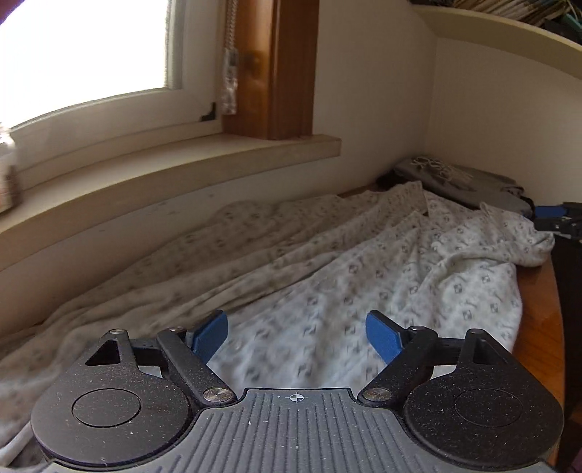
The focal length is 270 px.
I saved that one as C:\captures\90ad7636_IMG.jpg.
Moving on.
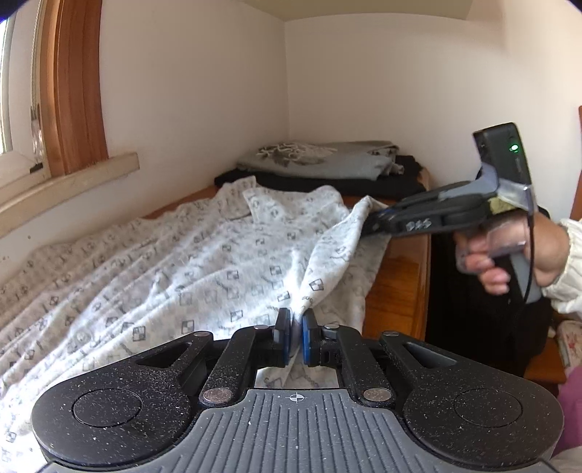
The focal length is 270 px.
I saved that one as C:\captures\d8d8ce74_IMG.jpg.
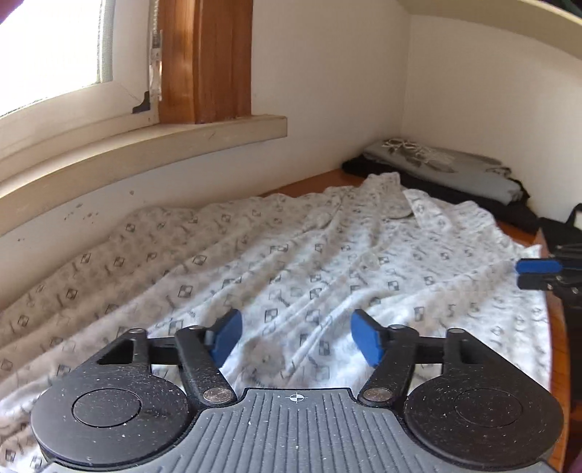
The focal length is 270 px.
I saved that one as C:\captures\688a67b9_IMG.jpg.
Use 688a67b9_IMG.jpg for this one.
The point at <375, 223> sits 30.1cm from the camera.
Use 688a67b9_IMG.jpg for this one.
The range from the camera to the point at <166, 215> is 25.2cm.
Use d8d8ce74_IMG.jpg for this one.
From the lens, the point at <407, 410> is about 5.1cm away.
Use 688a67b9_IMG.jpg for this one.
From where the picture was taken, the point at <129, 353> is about 8.0cm away.
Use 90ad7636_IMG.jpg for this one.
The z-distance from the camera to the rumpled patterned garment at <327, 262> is 27.8cm.
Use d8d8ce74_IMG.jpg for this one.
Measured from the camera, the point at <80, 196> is 28.9cm away.
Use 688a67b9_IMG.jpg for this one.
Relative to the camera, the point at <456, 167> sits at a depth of 48.4cm.
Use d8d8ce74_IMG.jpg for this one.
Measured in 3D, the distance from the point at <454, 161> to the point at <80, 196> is 82.9cm.
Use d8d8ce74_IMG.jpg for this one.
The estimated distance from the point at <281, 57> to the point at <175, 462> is 87.5cm.
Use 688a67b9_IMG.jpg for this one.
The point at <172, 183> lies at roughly 26.8cm from the camera.
